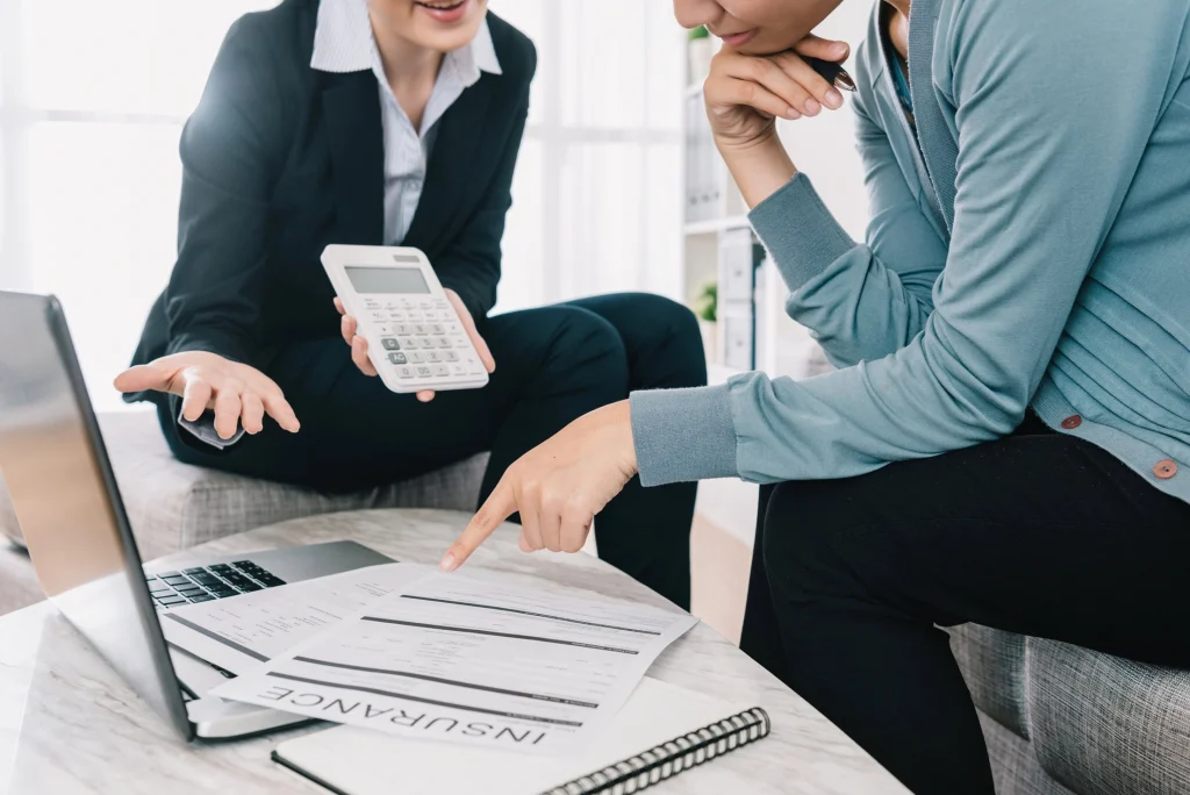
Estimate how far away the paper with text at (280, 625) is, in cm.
62.0
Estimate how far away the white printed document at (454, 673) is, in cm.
52.9
